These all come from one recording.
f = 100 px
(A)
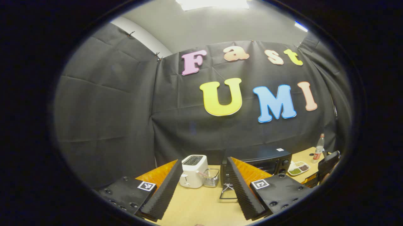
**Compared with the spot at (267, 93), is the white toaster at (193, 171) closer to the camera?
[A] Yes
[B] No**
[A]

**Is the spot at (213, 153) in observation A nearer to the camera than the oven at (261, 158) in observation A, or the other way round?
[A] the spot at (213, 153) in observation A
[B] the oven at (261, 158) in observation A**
[B]

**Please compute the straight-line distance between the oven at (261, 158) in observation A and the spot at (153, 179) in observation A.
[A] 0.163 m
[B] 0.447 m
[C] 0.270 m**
[B]

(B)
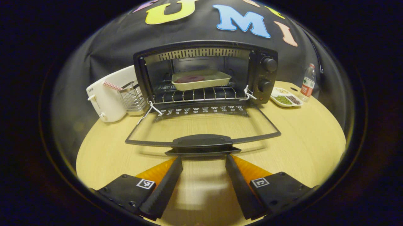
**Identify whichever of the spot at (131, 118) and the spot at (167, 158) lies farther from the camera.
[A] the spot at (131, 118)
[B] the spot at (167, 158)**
[A]

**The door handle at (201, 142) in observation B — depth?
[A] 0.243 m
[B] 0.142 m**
[B]

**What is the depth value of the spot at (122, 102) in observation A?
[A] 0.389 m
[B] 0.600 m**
[B]

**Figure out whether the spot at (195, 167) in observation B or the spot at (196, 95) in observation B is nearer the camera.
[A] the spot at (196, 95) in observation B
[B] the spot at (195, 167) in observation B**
[B]

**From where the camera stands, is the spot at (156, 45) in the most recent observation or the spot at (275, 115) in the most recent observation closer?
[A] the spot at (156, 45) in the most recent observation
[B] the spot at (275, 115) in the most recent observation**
[B]

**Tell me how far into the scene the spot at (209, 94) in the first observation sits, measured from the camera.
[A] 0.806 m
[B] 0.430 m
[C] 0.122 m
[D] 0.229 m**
[A]

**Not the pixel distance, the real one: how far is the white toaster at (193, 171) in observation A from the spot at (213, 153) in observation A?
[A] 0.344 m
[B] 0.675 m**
[A]

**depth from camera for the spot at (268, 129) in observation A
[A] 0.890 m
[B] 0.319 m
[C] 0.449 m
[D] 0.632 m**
[D]

